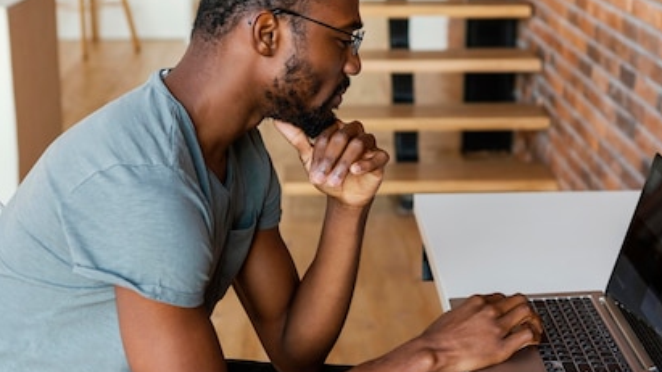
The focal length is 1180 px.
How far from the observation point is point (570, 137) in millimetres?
3880

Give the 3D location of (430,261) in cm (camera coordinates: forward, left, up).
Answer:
(167, -14, -11)

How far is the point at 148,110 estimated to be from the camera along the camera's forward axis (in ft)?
4.52

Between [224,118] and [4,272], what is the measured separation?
1.07 feet

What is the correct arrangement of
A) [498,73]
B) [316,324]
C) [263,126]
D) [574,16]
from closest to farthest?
[316,324], [574,16], [498,73], [263,126]

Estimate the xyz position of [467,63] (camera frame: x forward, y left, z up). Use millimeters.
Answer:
(4279, -498, 446)

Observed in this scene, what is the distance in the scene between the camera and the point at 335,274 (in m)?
1.66

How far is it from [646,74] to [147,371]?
6.40 ft

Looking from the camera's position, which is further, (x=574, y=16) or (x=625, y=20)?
(x=574, y=16)

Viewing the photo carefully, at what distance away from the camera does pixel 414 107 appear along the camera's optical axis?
14.5 ft

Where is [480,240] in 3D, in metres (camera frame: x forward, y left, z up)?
(1.71, -0.22, -0.08)

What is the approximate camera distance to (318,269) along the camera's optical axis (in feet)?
5.49

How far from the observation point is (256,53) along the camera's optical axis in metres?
1.38

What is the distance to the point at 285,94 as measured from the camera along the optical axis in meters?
1.39

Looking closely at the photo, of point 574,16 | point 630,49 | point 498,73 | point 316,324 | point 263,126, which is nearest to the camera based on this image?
point 316,324

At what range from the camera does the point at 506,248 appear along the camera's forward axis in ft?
5.49

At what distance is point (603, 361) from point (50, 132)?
3472mm

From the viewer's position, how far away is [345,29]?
1.38 m

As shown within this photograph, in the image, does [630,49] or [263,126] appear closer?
[630,49]

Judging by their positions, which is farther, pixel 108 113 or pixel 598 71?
pixel 598 71

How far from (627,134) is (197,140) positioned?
195cm

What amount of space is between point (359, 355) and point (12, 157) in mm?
1480

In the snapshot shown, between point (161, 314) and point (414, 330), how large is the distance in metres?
2.00
